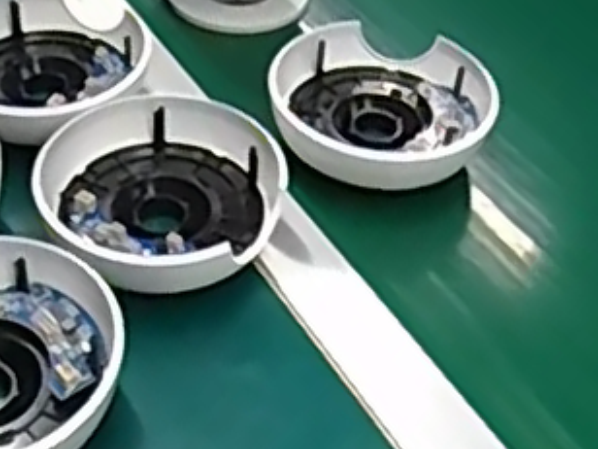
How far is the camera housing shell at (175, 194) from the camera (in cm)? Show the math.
Opposite edges: (29, 185), (288, 185)
Real span: about 12.7 cm
Apparent span = 288 - 29 = 259 px
Focal length: about 1110 px
Depth = focal length * real span / apparent span = 1110 * 12.7 / 259 = 54.4 cm
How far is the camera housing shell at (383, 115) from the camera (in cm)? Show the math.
Opposite edges: (269, 105), (500, 105)
Real span: about 12.6 cm
Apparent span = 500 - 269 = 231 px
Depth = focal length * real span / apparent span = 1110 * 12.6 / 231 = 60.5 cm
